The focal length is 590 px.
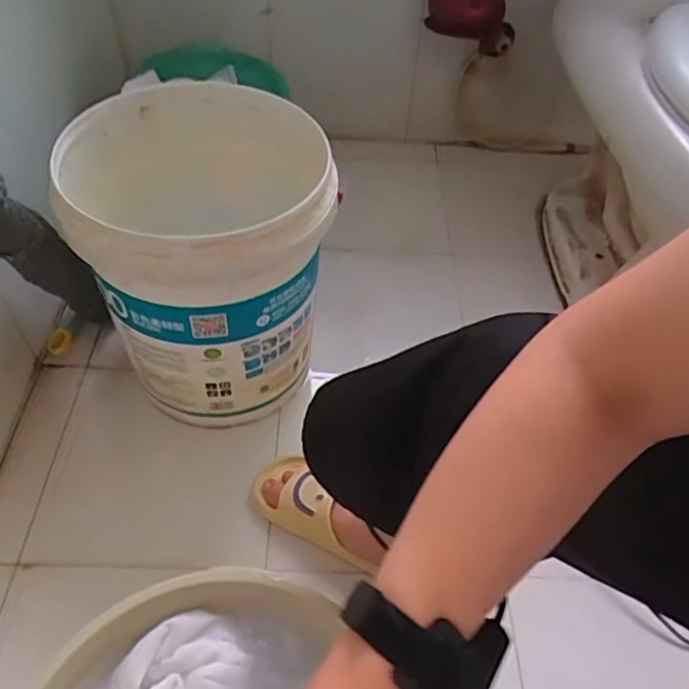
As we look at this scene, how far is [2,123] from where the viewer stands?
4.706ft

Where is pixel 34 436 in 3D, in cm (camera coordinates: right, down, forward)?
(-43.5, 12.9, 83.1)

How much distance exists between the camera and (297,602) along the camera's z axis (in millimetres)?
590

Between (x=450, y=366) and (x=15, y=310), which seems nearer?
(x=450, y=366)

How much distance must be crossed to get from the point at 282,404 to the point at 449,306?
0.54m

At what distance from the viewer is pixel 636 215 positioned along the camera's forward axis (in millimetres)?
842

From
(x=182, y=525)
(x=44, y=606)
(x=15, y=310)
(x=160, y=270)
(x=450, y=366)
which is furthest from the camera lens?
(x=182, y=525)

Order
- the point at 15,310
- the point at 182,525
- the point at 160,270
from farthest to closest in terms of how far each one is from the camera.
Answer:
the point at 182,525, the point at 15,310, the point at 160,270

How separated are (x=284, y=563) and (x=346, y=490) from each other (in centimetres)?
26.9

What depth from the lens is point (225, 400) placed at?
807 millimetres

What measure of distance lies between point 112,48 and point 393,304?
771mm

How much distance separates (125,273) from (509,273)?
0.81m

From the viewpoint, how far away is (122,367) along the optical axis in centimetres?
94.3

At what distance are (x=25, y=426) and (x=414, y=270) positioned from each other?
0.74 meters

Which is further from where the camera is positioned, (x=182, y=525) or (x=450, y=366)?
(x=182, y=525)

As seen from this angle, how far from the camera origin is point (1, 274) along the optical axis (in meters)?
0.77

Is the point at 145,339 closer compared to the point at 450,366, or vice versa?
the point at 450,366

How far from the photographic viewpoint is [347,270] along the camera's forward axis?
1.23 m

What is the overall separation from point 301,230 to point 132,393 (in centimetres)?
49.4

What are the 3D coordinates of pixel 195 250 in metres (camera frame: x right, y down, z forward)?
(-0.145, -0.092, 0.577)

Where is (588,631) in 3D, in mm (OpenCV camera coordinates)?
(284, 335, 691)

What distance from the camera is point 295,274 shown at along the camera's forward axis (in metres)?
0.68

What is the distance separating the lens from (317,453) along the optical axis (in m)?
0.53
